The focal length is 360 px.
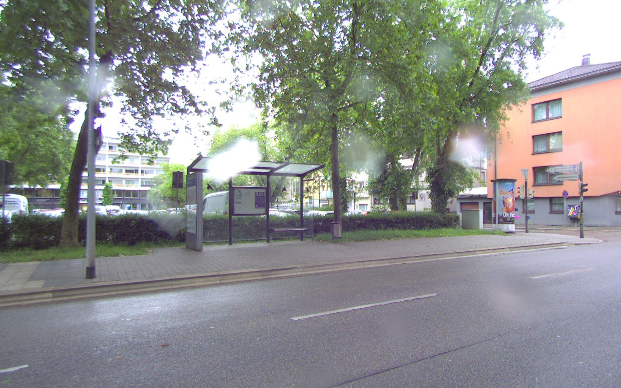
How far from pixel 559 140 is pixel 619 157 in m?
4.36

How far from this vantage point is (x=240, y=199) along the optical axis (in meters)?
13.0

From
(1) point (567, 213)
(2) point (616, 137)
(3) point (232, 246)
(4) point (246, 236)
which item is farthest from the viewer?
(1) point (567, 213)

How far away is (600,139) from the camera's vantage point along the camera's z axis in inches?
1147

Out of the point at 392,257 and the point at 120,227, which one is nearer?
the point at 392,257

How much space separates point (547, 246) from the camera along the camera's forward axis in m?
14.5

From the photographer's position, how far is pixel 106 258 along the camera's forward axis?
875cm

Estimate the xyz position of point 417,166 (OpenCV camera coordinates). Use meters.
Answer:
(8.53, -2.12, 29.00)

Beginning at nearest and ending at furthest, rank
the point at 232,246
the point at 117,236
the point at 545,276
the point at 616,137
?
the point at 545,276
the point at 232,246
the point at 117,236
the point at 616,137

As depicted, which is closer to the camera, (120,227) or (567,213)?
(120,227)

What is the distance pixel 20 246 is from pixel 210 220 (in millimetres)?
6263

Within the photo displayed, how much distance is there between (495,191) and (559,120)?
47.8 ft

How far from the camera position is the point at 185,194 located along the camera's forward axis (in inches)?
456

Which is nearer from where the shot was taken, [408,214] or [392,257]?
[392,257]

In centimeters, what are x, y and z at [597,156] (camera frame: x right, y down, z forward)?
(2284, -285, 2929)

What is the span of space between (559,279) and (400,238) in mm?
6882

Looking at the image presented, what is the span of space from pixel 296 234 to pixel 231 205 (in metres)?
4.51

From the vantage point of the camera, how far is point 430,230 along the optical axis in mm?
17434

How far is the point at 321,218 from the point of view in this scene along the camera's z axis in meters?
17.2

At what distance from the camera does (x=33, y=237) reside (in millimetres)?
11076

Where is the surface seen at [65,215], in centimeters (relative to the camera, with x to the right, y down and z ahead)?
(-743, 61, 1057)

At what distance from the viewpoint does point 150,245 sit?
11.3m

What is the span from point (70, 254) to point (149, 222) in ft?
12.3
